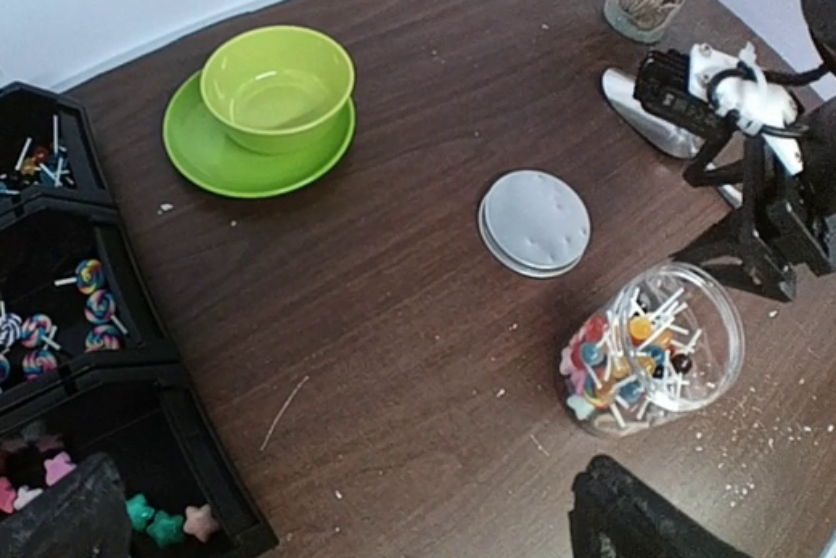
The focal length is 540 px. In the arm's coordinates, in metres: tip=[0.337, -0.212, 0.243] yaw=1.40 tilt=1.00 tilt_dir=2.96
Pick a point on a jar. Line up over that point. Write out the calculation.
Jar: at (653, 348)
Going straight down, the gripper lands at: (343, 518)
Offset right in the image ≈ 0.171 m
Offset up in the image ≈ 0.075 m
Image right, in the arm's axes = (cos(yaw), sin(yaw)) = (cos(1.40), sin(1.40)) = (0.170, 0.985)
Image up, in the arm's axes = (-sin(yaw), cos(yaw)) = (-0.985, 0.170)
Move = offset right * image right + offset up * image up = 0.171 * (0.170, 0.985) + 0.075 * (-0.985, 0.170) = (-0.045, 0.181) m
New position = tip + move = (0.337, -0.212) + (-0.045, 0.181) = (0.292, -0.031) m
Length of the move = sqrt((-0.045)^2 + 0.181^2) = 0.187 m
Lined up already (within 0.02 m)? 0.187 >= 0.02, so no
